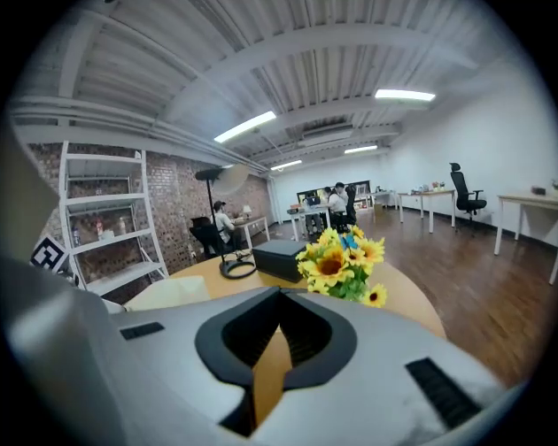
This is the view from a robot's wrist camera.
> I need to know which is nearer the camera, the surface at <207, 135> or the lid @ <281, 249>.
The lid @ <281, 249>
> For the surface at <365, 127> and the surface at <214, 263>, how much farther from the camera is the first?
2.54 m
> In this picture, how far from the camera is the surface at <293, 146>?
4.18 m
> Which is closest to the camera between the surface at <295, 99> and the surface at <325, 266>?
The surface at <325, 266>
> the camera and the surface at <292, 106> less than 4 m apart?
Yes
